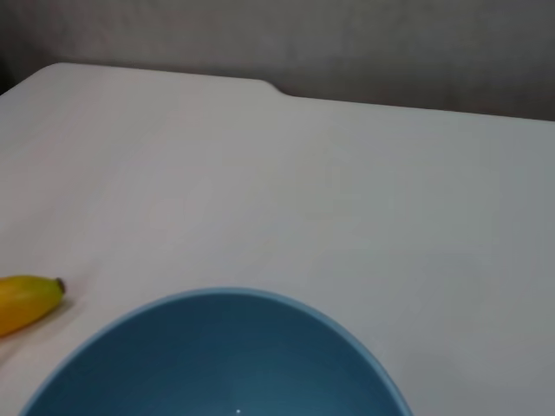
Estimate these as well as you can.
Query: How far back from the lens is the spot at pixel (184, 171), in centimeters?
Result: It's 43.3 cm away.
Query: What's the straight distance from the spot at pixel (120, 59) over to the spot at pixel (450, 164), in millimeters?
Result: Roughly 443 mm in a straight line.
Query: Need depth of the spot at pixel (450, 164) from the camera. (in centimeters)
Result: The spot at pixel (450, 164) sits about 35.6 cm away.
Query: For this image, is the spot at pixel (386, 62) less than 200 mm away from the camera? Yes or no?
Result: No.
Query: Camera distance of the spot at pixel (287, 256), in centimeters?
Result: 32.8 cm, roughly.
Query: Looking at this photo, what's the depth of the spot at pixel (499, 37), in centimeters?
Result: 39.1 cm.
